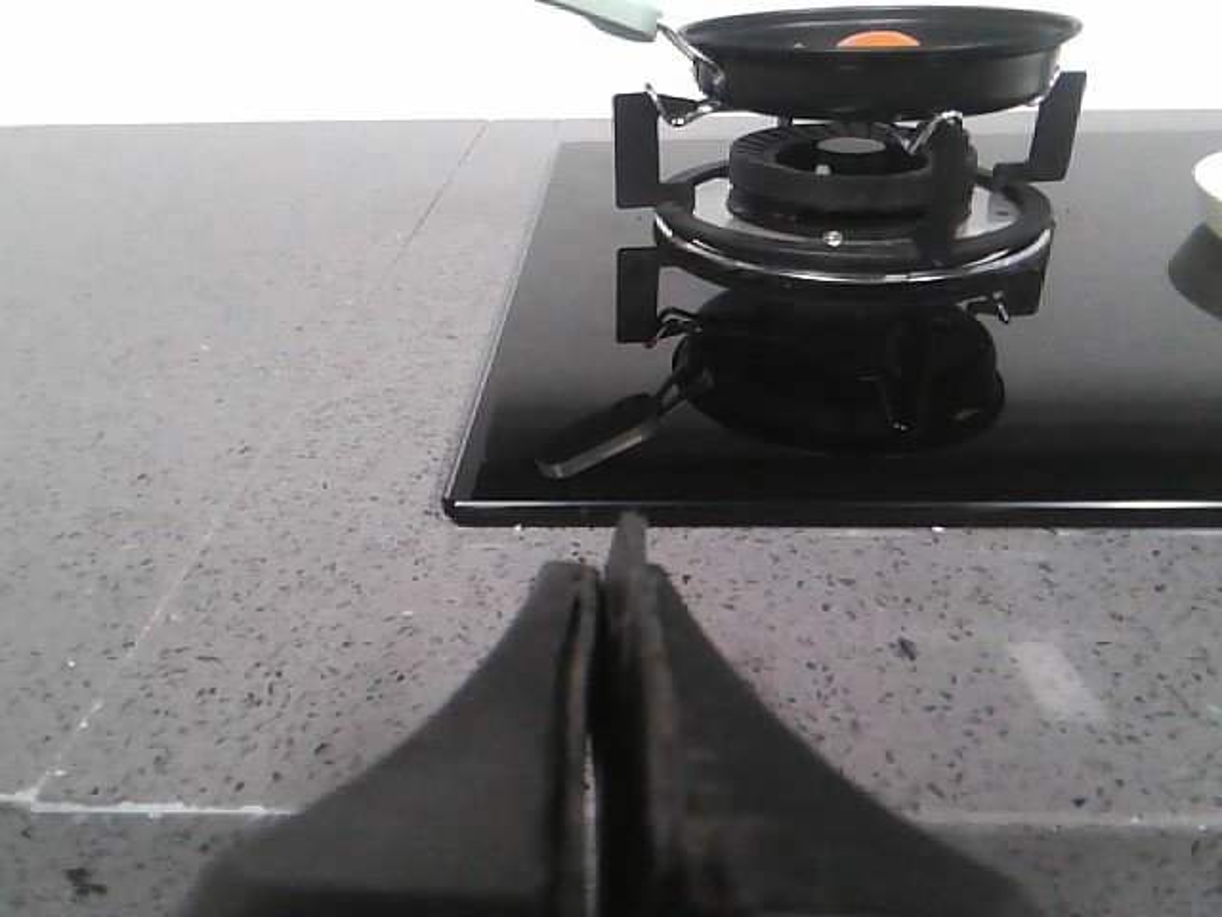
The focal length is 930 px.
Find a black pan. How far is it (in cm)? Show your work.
Pixel: (919, 81)
Endpoints: (698, 67), (1055, 61)
Apparent span = √((1055 - 698)² + (67 - 61)²) = 357 px
Real span ≈ 13.4 cm
Depth = focal length · real span / apparent span = 930 · 13.4 / 357 = 34.9 cm
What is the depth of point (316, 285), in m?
0.402
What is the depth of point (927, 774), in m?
0.171
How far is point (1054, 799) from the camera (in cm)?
16.6
